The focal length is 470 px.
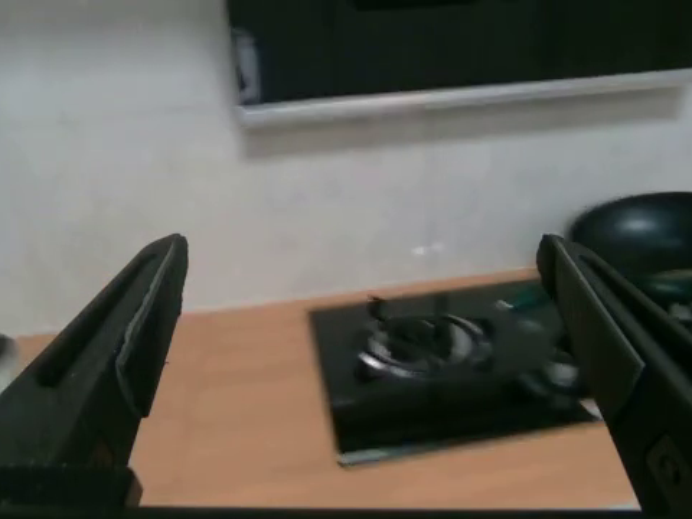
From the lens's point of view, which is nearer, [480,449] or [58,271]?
[480,449]

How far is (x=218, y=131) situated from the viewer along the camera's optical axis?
85.8 centimetres

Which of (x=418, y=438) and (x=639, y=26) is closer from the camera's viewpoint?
(x=418, y=438)

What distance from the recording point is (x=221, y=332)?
858mm

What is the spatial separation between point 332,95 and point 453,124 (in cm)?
28.3

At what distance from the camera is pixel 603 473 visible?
52.7 cm

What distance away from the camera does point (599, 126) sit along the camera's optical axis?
100.4 cm

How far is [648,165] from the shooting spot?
41.63 inches

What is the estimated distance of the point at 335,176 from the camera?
932mm

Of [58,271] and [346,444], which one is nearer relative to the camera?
[346,444]

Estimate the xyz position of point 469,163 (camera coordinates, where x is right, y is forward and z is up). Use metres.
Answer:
(0.253, 0.979, 0.197)

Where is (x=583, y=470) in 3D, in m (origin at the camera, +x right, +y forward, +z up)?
(0.265, 0.533, -0.237)

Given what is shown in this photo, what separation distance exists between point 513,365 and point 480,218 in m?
0.402

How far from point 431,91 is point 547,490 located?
621 mm

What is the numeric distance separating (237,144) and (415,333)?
1.550ft

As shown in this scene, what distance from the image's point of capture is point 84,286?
911mm

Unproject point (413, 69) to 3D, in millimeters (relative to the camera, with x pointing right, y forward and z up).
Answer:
(111, 788, 316)

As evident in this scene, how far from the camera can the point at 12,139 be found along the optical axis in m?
0.798

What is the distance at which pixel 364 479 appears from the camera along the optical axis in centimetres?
52.5

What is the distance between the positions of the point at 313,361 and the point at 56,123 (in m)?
0.607

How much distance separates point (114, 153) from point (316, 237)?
40.8 centimetres
